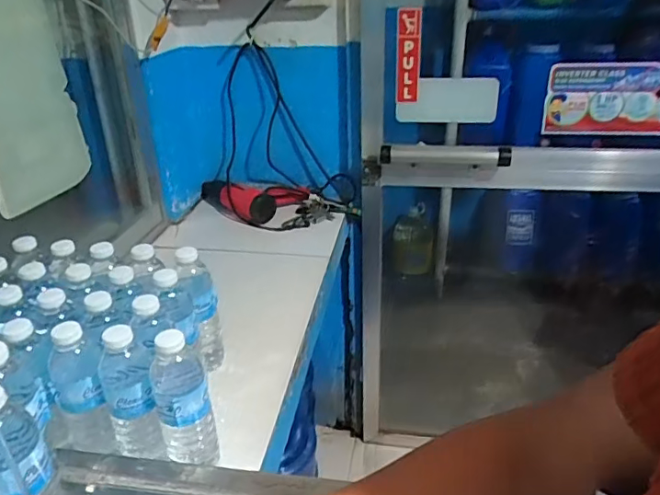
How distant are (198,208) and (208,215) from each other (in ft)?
0.22

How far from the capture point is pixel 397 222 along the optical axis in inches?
97.90

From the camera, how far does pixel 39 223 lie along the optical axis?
1.15 metres

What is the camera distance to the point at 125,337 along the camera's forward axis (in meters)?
0.58

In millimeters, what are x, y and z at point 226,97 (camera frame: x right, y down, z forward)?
(-256, -372, 1293)

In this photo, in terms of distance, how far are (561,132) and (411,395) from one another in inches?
45.18

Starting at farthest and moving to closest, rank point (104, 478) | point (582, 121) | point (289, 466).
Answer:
point (289, 466) → point (582, 121) → point (104, 478)

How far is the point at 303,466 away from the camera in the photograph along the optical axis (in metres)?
1.31

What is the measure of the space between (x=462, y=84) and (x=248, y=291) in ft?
2.14

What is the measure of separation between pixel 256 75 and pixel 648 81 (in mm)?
870

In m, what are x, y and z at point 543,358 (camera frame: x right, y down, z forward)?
(0.867, 0.449, 2.118)

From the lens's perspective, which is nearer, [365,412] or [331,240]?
[331,240]

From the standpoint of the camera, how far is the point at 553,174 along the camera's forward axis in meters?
1.22

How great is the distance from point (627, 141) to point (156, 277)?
41.96 inches

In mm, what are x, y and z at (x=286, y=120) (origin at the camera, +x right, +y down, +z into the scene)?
(-110, -319, 1319)

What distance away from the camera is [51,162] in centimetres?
90.7

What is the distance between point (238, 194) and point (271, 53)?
34.1 centimetres

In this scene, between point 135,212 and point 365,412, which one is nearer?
point 135,212

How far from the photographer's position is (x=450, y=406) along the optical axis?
6.539 ft

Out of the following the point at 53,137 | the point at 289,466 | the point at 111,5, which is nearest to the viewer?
the point at 53,137

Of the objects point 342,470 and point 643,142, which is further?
point 342,470

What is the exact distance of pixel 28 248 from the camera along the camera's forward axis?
78.3 centimetres

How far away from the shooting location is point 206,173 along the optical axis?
4.427ft
